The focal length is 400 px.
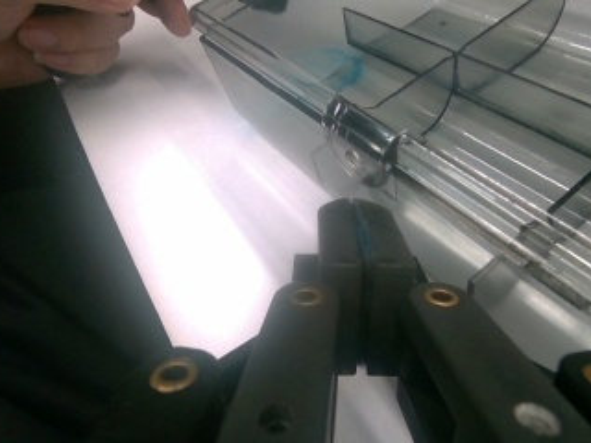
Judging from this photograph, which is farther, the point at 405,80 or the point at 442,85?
the point at 405,80

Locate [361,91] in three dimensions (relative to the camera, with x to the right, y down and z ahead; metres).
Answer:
(0.028, -0.056, 0.170)

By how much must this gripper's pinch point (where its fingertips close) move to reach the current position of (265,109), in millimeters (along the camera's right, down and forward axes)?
(-25, -43, 22)

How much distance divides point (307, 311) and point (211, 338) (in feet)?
0.205

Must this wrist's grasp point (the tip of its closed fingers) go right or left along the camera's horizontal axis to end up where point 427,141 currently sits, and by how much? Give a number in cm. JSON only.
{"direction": "right", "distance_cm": 3.2}

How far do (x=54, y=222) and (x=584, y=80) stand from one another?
0.277m

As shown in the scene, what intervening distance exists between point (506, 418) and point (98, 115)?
0.750 ft

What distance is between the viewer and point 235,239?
0.141 m

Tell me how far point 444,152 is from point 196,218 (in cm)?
9.3

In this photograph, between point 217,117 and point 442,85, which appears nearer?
point 442,85

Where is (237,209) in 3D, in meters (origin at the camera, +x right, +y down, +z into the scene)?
(-0.021, -0.004, 0.149)

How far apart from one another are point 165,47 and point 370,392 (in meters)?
0.227

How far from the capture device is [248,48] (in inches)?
5.00

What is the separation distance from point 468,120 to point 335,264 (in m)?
0.097

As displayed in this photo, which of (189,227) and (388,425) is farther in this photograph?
(189,227)

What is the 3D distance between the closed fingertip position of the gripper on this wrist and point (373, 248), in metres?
0.031

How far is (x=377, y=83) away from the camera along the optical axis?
6.68 inches

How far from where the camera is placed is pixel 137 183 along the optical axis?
17.4 centimetres

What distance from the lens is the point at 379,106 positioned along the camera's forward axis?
0.523 feet

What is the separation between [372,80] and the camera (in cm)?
17.2

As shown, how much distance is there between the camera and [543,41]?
0.158m

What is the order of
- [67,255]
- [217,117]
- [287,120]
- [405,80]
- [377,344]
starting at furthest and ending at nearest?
[67,255], [217,117], [405,80], [287,120], [377,344]

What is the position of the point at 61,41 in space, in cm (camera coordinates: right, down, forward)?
(-11.5, -8.9, 20.4)

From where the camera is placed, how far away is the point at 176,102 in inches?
8.01

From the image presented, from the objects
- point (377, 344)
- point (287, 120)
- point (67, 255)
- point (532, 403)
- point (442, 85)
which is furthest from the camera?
point (67, 255)

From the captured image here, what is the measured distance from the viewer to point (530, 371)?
0.168 ft

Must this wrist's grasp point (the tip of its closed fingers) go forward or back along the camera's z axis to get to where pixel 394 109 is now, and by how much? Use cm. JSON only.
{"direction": "forward", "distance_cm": 4.3}
